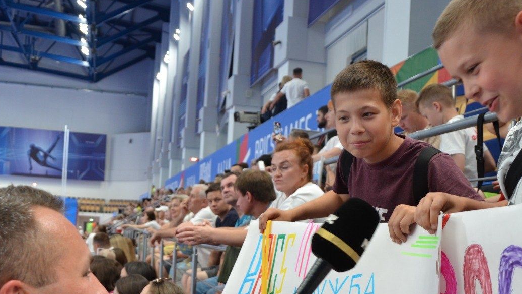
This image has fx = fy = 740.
**Question:** Could you estimate how far the boy in maroon t-shirt located at <375, 152> is from the camera? Answer in a sentence.
**Answer:** In camera coordinates, the boy in maroon t-shirt located at <375, 152> has a depth of 2.02 m.

